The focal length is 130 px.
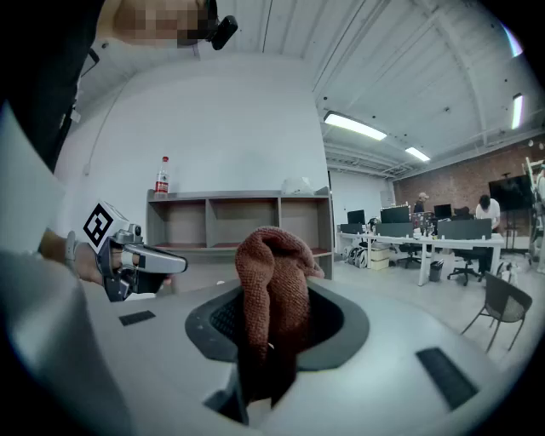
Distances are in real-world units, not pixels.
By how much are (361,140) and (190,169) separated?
3.400 m

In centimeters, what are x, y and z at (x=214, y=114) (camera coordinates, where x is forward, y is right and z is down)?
(66.3, -39.7, -65.2)

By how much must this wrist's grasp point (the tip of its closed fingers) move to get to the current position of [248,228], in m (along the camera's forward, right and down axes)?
(0.555, -0.135, 0.019)

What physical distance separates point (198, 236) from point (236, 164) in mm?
430

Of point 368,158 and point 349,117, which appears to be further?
point 368,158

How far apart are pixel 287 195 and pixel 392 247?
12.078 ft

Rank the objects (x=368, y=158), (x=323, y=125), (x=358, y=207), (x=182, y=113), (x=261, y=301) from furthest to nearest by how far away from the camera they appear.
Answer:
1. (x=358, y=207)
2. (x=368, y=158)
3. (x=323, y=125)
4. (x=182, y=113)
5. (x=261, y=301)

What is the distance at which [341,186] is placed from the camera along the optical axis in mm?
3773

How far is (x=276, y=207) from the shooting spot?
622 millimetres

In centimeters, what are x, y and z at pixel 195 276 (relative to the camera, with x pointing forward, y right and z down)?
(59.1, -43.2, 33.3)

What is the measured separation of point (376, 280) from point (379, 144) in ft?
10.171

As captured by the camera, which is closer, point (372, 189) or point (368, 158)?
point (368, 158)

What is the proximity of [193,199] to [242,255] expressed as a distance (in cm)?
54.3

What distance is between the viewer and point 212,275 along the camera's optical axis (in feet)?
2.001

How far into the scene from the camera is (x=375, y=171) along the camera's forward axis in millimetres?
3706

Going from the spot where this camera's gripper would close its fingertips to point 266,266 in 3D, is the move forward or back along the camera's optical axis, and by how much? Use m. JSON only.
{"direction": "back", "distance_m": 0.028}

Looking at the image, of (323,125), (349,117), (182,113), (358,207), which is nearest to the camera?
(182,113)

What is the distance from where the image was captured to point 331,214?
2.008 feet

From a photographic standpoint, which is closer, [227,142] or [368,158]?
[227,142]

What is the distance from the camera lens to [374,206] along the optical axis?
155.04 inches

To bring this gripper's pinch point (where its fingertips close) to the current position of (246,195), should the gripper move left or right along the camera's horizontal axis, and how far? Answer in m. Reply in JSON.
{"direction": "left", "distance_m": 0.117}

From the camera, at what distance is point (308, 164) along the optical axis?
2.456ft

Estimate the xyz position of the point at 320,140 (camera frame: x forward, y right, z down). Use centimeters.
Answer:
(78.5, 31.1, -51.5)

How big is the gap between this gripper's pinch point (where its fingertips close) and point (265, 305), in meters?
0.037

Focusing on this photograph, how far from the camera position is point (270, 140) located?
28.18 inches

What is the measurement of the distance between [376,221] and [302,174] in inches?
110.57

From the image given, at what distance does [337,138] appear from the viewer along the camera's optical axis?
245.4 centimetres
